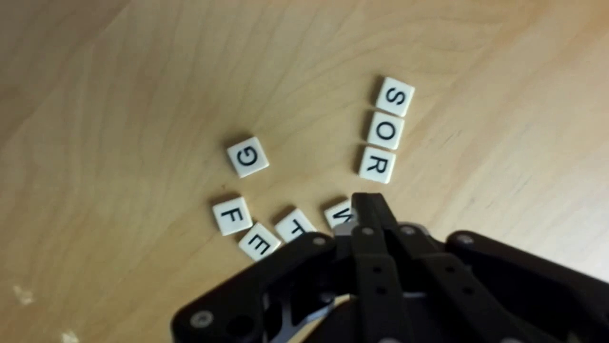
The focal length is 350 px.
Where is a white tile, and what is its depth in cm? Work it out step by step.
Position in the image: (246, 153)
Edge pixels: (241, 142), (254, 172)
Span in pixels = sqrt((254 - 241)**2 + (172 - 142)**2) = 33 px
True span ~ 1.9 cm
Depth = focal length * true span / span in pixels = 350 * 1.9 / 33 = 20.2 cm
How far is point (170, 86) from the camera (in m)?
0.20
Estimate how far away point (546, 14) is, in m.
0.21
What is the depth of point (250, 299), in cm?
9.2
